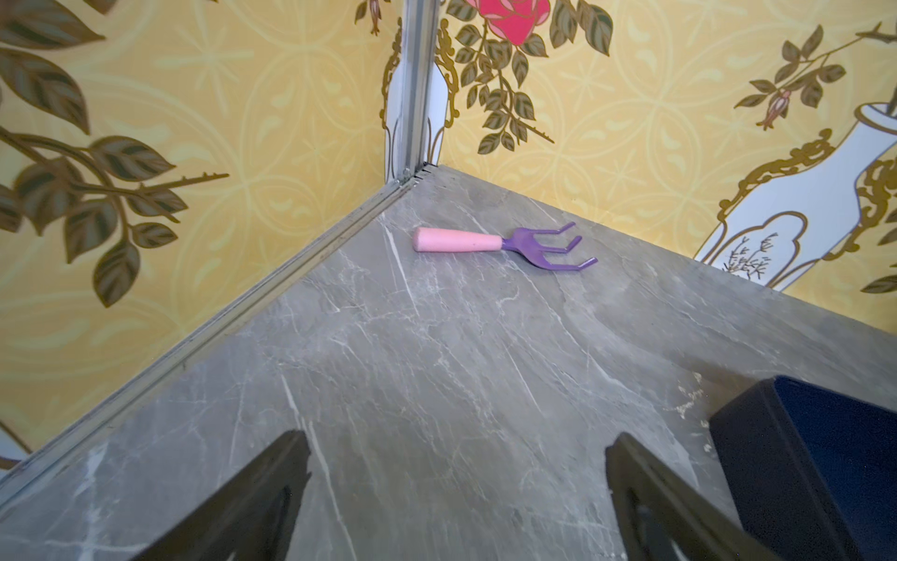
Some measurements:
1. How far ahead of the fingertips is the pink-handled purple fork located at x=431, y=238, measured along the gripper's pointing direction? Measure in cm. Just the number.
26.1
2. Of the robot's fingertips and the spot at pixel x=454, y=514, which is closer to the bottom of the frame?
the spot at pixel x=454, y=514
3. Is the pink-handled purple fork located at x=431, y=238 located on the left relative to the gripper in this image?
yes
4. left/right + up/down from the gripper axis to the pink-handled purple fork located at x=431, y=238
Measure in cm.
left 2.1 and down 3.7
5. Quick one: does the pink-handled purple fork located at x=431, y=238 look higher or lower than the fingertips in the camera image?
higher
